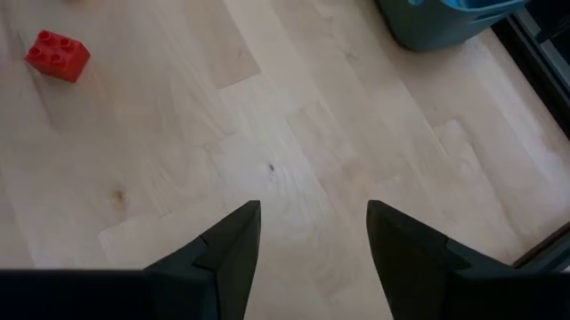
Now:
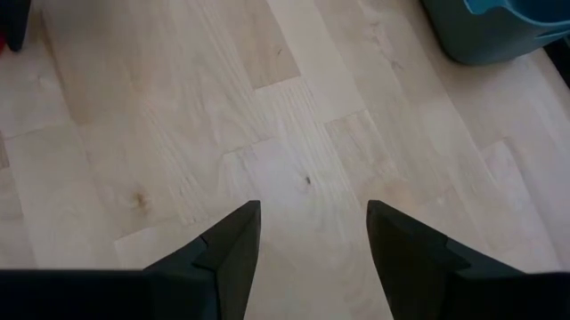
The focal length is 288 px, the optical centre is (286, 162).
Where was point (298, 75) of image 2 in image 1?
[259, 72]
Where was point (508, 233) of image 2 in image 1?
[462, 203]
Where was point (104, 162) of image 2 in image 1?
[85, 165]
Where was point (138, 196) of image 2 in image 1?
[118, 193]
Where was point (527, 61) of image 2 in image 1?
[477, 43]
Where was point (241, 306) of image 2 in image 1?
on the gripper
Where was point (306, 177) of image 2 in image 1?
[270, 165]
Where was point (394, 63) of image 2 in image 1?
[348, 55]
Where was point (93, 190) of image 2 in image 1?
[77, 191]
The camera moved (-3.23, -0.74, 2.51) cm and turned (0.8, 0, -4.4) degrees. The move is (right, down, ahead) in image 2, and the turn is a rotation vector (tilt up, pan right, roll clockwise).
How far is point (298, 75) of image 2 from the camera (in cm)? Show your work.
In image 1: (259, 72)
Lens distortion: small
Corrected for the turn = (259, 72) rotated by (-0.8, 0, 4.4) degrees = (266, 75)
Disparity in x = 266 - 298 = -32 px
Pixels from centre = 266 - 286 = -20 px
Depth = (focal length * move right - pixels from centre * move ahead) / disparity = (288 * (-3.23) - (-20) * 2.51) / (-32) = (-930.24 - (-50.2)) / (-32) = -880.04 / (-32) = 27.5 cm
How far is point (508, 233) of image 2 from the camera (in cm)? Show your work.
In image 1: (462, 203)
Lens distortion: small
Corrected for the turn = (462, 203) rotated by (-0.8, 0, 4.4) degrees = (459, 221)
Disparity in x = 459 - 508 = -49 px
Pixels from centre = 459 - 286 = 173 px
Depth = (focal length * move right - pixels from centre * move ahead) / disparity = (288 * (-3.23) - 173 * 2.51) / (-49) = (-930.24 - 434.23) / (-49) = -1364.47 / (-49) = 27.8 cm
